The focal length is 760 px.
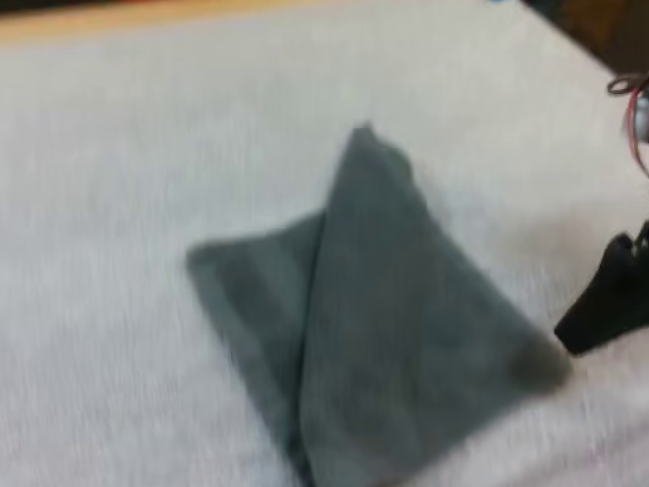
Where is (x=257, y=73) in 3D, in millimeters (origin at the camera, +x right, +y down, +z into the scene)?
(-53, -138, 627)

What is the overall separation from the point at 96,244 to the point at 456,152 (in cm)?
27.7

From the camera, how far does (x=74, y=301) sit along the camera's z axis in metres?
0.455

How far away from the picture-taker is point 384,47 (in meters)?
0.679

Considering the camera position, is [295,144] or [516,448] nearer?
[516,448]

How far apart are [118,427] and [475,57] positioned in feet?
1.494

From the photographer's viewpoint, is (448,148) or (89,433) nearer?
(89,433)

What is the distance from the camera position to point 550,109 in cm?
65.0

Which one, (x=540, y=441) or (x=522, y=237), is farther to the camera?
(x=522, y=237)

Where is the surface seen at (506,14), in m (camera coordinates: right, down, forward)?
(0.179, -0.225, 0.755)

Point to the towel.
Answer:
(384, 324)

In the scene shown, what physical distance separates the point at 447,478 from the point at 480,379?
71 millimetres

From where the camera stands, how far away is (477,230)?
54.4 cm

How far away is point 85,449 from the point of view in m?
0.399

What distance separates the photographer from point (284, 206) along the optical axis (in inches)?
20.87

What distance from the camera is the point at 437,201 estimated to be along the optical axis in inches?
21.94

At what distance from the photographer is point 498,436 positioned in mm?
424

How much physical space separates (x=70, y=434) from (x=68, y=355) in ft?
0.156
